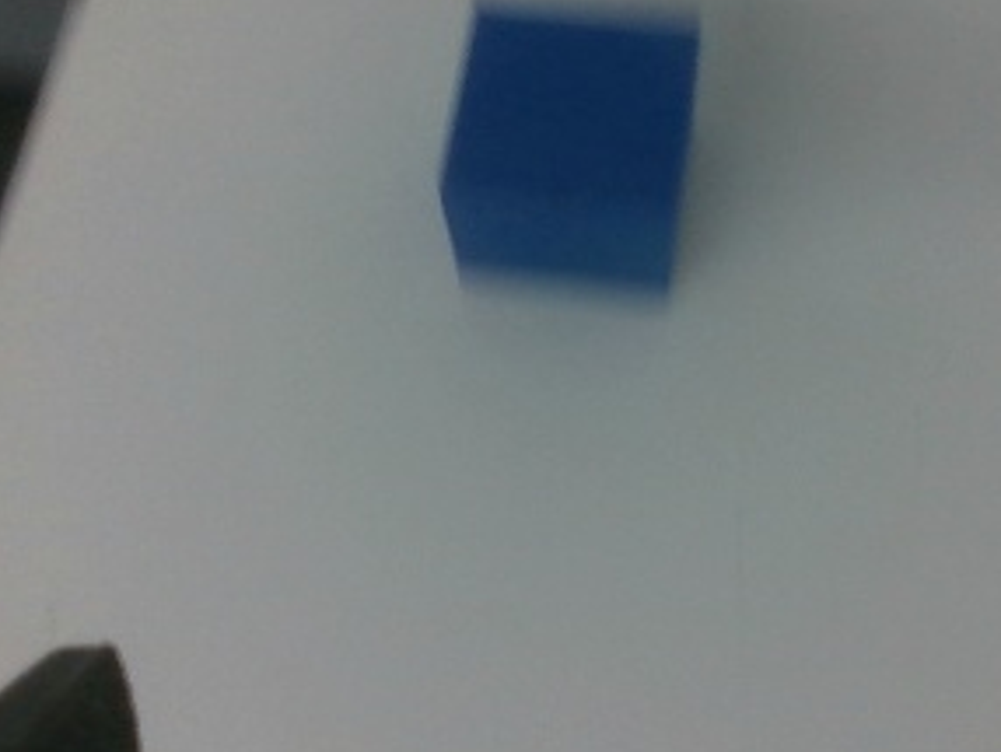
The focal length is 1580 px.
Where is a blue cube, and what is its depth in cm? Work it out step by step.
Position in the image: (568, 141)
Endpoints: (554, 275), (579, 14)
Apparent span = √((579 − 554)² + (275 − 14)²) = 262 px
Physical span ≈ 5.8 cm
Distance from the camera = focal length × physical span / apparent span = 1580 × 5.8 / 262 = 35.0 cm
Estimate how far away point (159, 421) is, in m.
0.36
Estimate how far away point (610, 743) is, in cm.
33.2
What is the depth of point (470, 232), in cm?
34.0
